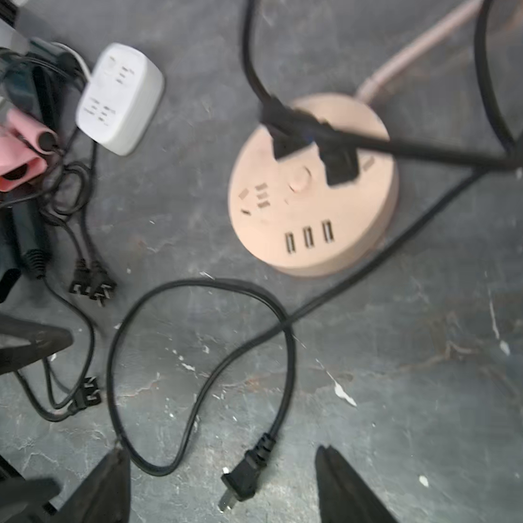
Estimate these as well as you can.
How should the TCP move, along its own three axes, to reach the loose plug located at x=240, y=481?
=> Right by 1.0 centimetres; down by 11.0 centimetres; forward by 6.8 centimetres
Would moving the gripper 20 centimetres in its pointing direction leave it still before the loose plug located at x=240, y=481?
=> No
